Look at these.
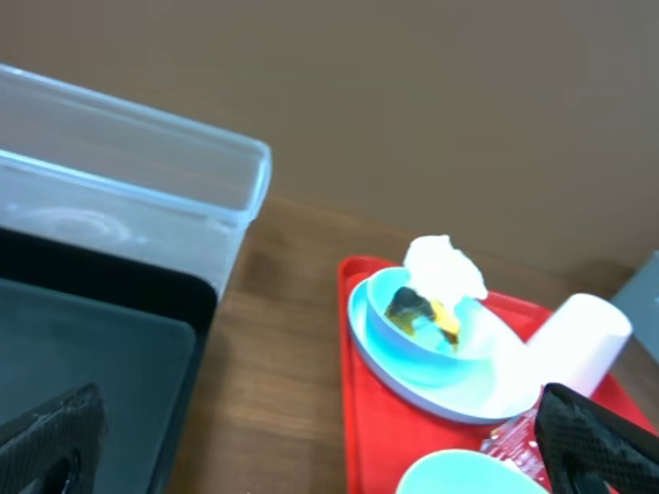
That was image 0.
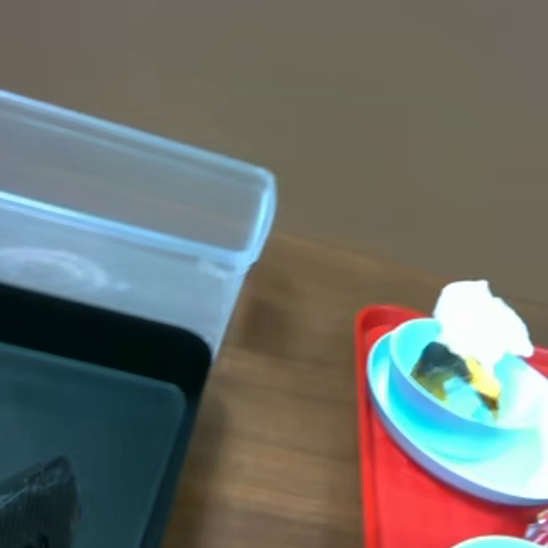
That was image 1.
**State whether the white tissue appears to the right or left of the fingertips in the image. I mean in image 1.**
Right

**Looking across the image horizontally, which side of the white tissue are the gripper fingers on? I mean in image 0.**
Left

